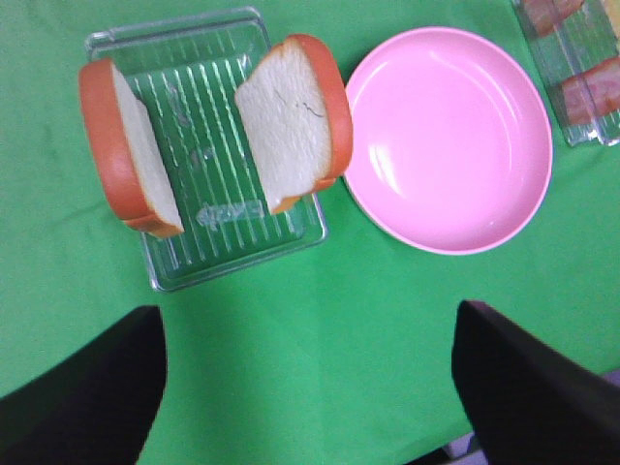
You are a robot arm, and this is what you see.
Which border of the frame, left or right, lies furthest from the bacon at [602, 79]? left
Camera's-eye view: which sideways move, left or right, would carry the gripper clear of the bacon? left
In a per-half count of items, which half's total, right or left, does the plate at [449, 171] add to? right
